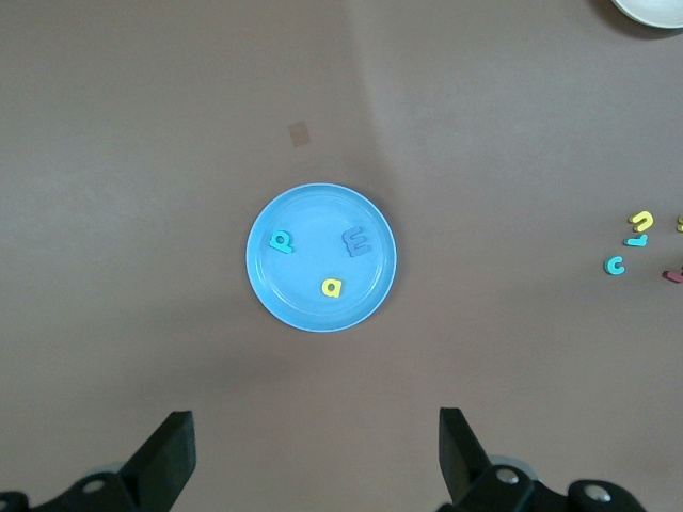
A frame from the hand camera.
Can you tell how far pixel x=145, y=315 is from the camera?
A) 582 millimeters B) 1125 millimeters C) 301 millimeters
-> A)
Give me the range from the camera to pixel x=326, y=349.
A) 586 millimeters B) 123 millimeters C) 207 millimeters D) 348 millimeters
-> A)
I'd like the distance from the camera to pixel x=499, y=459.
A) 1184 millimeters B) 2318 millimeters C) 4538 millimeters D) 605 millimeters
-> D)
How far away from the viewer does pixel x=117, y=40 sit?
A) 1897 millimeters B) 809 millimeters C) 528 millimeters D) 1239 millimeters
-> C)
